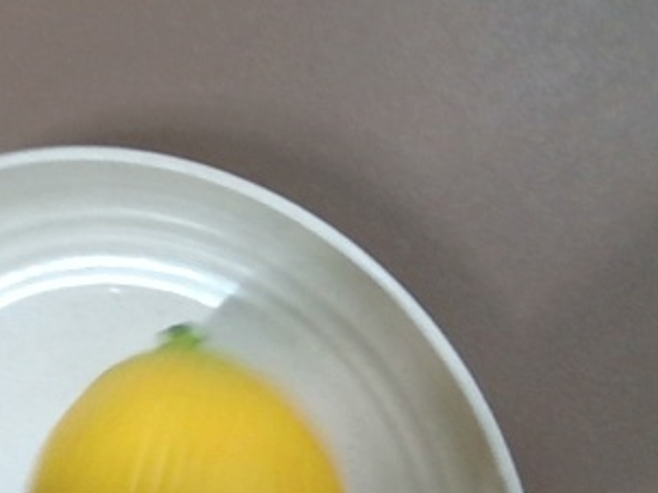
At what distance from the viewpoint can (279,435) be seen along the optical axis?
171 millimetres

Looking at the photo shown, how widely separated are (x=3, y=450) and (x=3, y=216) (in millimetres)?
59

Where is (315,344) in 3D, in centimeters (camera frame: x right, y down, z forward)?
(-0.3, 2.2, 18.9)

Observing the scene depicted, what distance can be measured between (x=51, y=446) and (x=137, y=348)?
3.3 centimetres

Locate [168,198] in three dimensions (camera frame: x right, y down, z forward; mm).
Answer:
(-36, -11, 185)

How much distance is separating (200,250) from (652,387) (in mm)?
101

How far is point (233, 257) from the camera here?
0.188 meters

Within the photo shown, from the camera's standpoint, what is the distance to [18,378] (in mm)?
198

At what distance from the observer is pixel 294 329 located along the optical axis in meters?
0.190

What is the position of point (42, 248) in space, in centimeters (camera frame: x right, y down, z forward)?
(-6.8, 0.0, 19.3)

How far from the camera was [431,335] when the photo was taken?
0.180m

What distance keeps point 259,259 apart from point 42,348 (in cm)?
5.9

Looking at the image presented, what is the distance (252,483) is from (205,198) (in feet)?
0.204

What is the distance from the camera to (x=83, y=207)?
188mm

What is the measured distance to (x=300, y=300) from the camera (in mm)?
188

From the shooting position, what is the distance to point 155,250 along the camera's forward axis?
0.191 metres

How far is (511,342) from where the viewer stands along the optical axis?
18.8cm

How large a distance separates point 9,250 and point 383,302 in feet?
0.291
